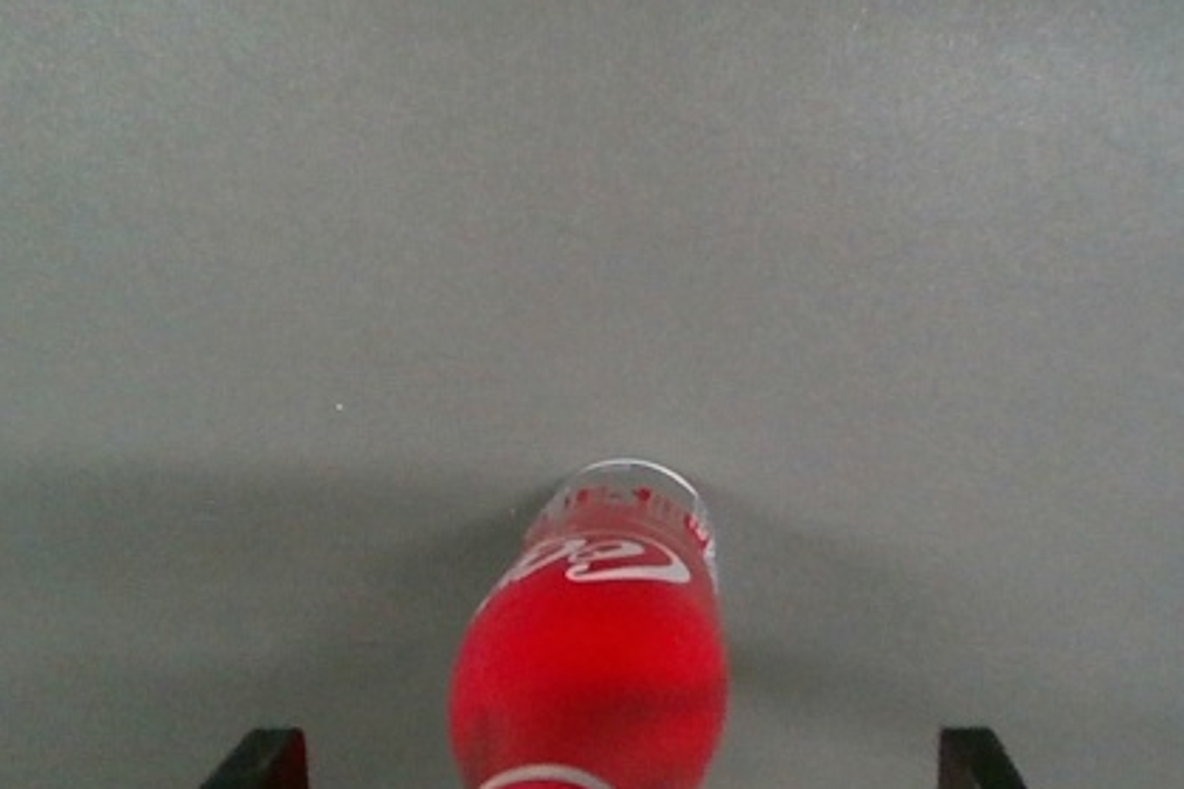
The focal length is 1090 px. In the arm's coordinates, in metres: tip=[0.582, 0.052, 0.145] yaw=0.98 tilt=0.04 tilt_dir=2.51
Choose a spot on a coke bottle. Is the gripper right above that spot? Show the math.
Coke bottle: at (583, 787)
Going straight down, the gripper lands at: (611, 749)
Error right in the image ≈ -0.001 m
Error up in the image ≈ 0.004 m
Image right, in the arm's axes = (cos(yaw), sin(yaw)) = (cos(0.98), sin(0.98)) = (0.557, 0.830)
Image up, in the arm's axes = (-sin(yaw), cos(yaw)) = (-0.830, 0.557)
Move = error right · image right + error up · image up = -0.001 · (0.557, 0.830) + 0.004 · (-0.830, 0.557) = (-0.004, 0.001) m
Goal = tip + move = (0.582, 0.052) + (-0.004, 0.001) = (0.578, 0.053) m
Length of the move = √((-0.004)² + 0.001²) = 0.004 m
Lined up (within 0.02 m)? 0.004 < 0.02, so yes
